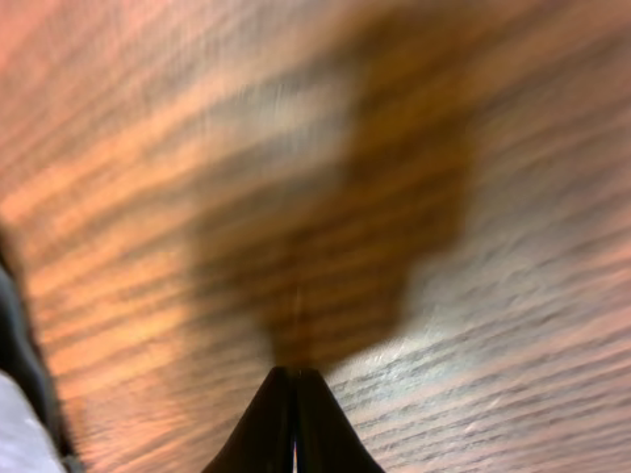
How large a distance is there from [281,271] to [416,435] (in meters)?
0.053

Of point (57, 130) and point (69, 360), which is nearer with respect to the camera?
point (57, 130)

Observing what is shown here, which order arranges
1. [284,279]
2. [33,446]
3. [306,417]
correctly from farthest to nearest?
[33,446], [284,279], [306,417]

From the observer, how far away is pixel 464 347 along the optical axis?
0.092m

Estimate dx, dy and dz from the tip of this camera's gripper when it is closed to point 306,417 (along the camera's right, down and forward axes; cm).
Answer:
(0.4, -0.5, -2.6)

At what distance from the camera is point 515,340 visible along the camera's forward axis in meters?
0.090

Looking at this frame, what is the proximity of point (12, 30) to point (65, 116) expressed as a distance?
0.055 feet

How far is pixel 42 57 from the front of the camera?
7.5 cm

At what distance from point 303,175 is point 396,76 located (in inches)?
0.92

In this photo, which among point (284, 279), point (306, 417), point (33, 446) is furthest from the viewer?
point (33, 446)

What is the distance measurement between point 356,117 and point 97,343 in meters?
0.083

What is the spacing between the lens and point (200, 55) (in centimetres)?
7.3

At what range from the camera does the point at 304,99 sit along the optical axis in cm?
7.4

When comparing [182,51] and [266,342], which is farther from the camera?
[266,342]

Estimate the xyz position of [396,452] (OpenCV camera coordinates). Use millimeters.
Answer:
(20, 54, 107)

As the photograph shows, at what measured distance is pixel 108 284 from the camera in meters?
0.095

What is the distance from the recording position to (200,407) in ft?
0.355

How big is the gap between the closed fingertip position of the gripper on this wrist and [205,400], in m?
0.027

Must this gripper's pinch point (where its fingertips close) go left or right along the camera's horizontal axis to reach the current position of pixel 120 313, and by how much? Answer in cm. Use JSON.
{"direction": "left", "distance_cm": 4.1}

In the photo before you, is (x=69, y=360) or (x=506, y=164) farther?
(x=69, y=360)

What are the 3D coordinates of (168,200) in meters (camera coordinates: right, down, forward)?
(-0.030, -0.007, 0.085)

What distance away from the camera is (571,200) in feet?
0.252

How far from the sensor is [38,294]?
9.9 cm

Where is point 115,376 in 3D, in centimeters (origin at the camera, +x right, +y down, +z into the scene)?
(-5.2, 3.6, 10.7)

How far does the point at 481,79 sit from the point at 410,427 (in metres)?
0.079

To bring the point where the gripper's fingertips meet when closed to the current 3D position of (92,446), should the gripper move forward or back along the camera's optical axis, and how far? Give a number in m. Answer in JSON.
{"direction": "forward", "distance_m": 0.025}

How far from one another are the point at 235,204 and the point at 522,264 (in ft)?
0.184
